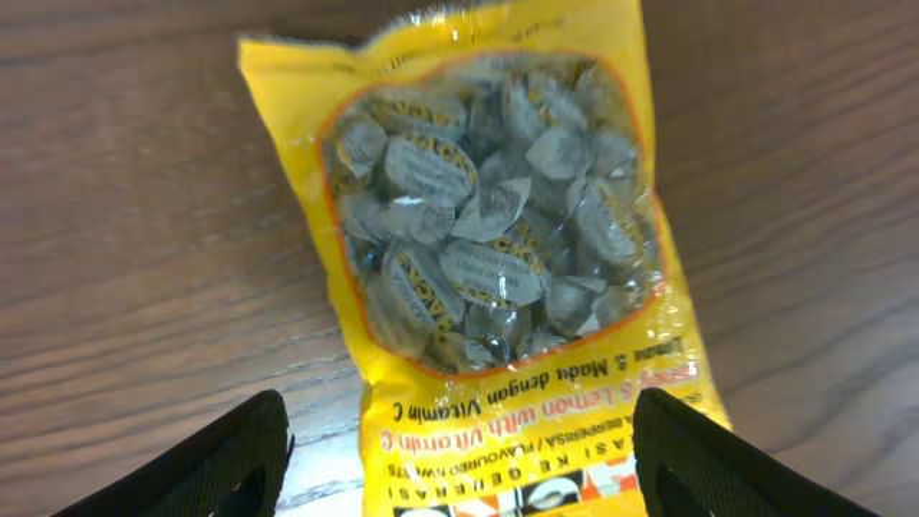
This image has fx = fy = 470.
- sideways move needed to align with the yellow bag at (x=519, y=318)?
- right by 1.6 cm
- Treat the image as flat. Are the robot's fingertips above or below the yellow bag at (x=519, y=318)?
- below
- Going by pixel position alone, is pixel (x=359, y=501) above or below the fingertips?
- below
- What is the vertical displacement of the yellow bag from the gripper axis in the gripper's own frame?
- up by 0.8 cm
